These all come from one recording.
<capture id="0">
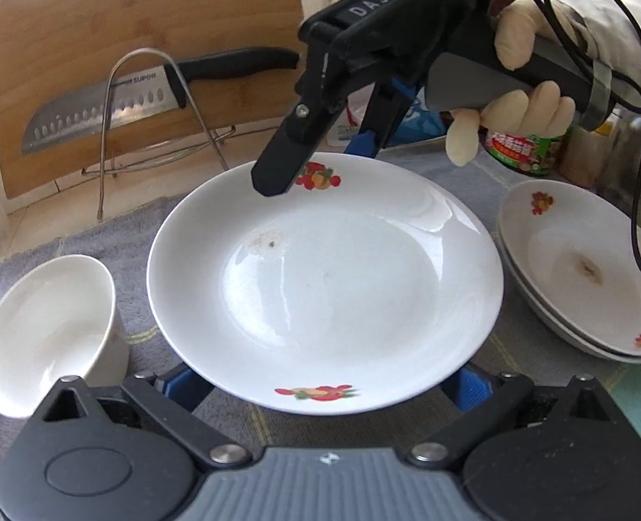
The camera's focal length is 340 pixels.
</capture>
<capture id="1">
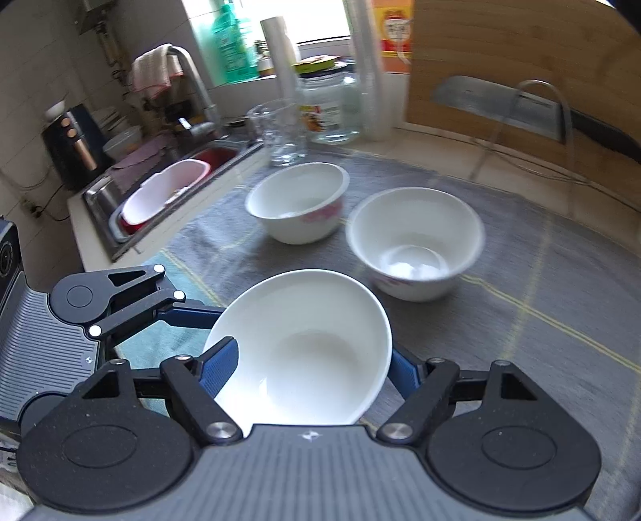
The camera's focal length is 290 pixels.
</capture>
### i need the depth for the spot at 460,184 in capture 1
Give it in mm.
327

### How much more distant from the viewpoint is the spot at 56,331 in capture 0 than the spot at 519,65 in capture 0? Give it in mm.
43

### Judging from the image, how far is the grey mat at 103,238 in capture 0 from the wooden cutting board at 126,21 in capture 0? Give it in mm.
211

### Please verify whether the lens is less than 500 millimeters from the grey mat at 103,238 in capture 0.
Yes.

